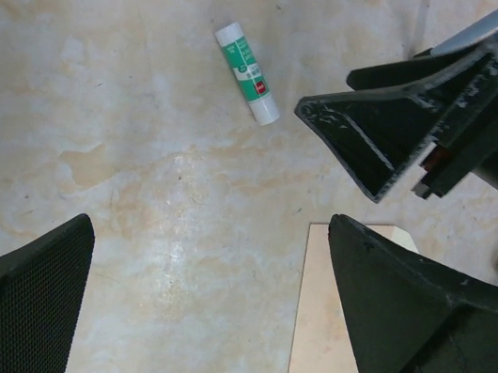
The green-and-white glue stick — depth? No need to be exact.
12 inches

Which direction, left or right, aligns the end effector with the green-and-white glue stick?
Right

